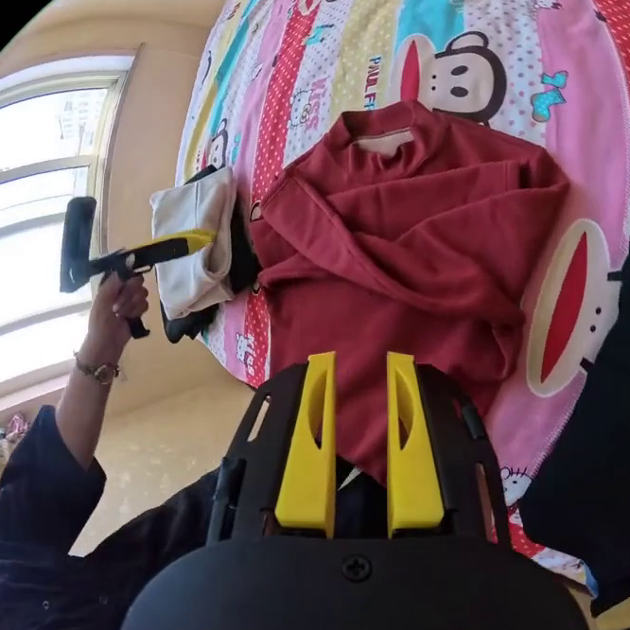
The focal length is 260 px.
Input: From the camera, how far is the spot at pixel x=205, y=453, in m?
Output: approximately 1.351 meters
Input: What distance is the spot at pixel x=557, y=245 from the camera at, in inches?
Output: approximately 9.0 inches
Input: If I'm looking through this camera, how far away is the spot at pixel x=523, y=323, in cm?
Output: approximately 26.6 centimeters
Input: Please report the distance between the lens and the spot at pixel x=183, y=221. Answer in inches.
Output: approximately 25.0 inches
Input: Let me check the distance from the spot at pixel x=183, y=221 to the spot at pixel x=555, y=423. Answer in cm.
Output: approximately 84.9 centimeters
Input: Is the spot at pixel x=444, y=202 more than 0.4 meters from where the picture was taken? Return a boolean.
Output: false
